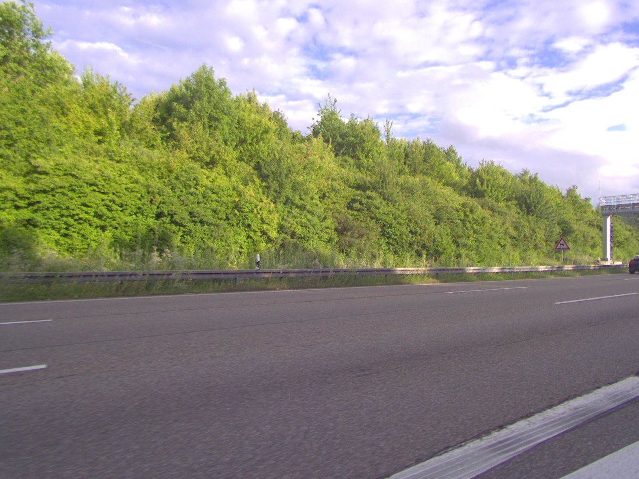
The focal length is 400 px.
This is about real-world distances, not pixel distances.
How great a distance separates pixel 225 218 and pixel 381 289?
995 cm

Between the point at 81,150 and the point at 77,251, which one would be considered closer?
the point at 77,251

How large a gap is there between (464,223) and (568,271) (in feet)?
28.1

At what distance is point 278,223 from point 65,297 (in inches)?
515

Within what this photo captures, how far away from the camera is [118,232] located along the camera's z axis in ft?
57.5

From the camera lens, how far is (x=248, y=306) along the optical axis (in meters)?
9.35

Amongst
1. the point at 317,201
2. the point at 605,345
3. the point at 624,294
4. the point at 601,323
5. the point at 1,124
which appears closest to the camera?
the point at 605,345

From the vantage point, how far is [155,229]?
18.6 metres

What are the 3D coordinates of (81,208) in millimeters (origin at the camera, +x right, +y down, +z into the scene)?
(-10529, -1311, 17420)

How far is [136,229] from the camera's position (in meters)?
18.0

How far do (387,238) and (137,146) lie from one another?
51.7 feet

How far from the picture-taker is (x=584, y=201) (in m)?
78.4

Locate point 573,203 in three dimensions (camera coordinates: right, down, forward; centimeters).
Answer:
(4789, -660, 7694)

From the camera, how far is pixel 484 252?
3126 cm

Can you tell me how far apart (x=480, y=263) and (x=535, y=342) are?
24.5m

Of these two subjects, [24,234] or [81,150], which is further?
[81,150]

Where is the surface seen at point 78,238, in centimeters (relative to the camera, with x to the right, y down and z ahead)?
(-1021, -6, 1668)

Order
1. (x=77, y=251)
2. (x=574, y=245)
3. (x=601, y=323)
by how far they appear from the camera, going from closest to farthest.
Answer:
(x=601, y=323)
(x=77, y=251)
(x=574, y=245)

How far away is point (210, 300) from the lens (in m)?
10.6

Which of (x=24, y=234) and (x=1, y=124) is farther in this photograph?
(x=1, y=124)

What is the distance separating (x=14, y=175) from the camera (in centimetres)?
1652

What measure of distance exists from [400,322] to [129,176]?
16589 mm

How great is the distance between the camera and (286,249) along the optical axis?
19299 mm
